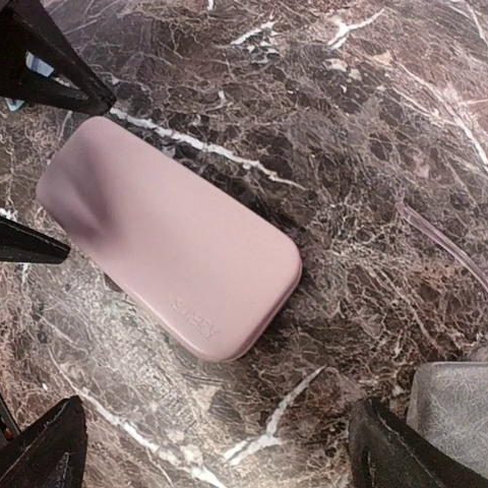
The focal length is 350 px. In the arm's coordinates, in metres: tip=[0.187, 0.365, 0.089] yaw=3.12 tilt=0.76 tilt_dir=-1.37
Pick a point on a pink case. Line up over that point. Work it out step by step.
Pink case: at (206, 264)
Going straight down, the gripper lands at: (250, 390)
Error right in the image: about -0.014 m
Error up in the image: about 0.060 m
Image right, in the arm's axes = (cos(yaw), sin(yaw)) = (cos(3.12), sin(3.12)) = (-1.000, 0.022)
Image up, in the arm's axes = (-sin(yaw), cos(yaw)) = (-0.022, -1.000)
Move = error right * image right + error up * image up = -0.014 * (-1.000, 0.022) + 0.060 * (-0.022, -1.000) = (0.013, -0.060) m
Goal = tip + move = (0.187, 0.365) + (0.013, -0.060) = (0.200, 0.305) m
Length of the move = sqrt(0.013^2 + (-0.060)^2) = 0.061 m
Lined up already (within 0.02 m)? 0.061 >= 0.02, so no
